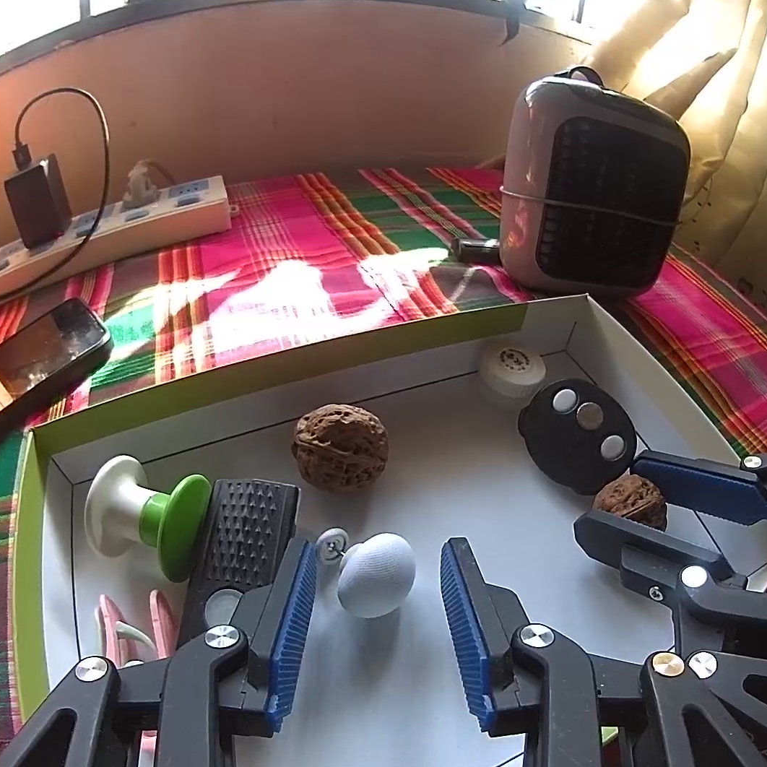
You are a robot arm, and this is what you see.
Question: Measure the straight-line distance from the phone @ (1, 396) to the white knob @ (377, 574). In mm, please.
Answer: 205 millimetres

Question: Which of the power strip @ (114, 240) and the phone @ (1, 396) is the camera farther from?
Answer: the power strip

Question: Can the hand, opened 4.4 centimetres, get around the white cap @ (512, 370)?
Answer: yes

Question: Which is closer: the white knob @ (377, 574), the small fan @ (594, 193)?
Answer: the white knob

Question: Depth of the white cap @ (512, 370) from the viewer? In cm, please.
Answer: 17.1 centimetres

